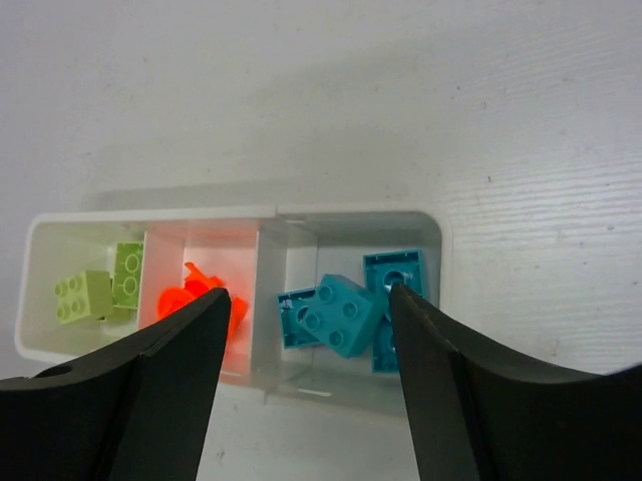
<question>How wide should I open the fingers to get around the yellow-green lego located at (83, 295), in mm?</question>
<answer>Somewhere near 36 millimetres.</answer>
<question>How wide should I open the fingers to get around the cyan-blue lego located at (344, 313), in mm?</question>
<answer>Somewhere near 37 millimetres.</answer>
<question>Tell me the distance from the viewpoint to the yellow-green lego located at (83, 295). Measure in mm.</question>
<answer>Somewhere near 266 millimetres.</answer>
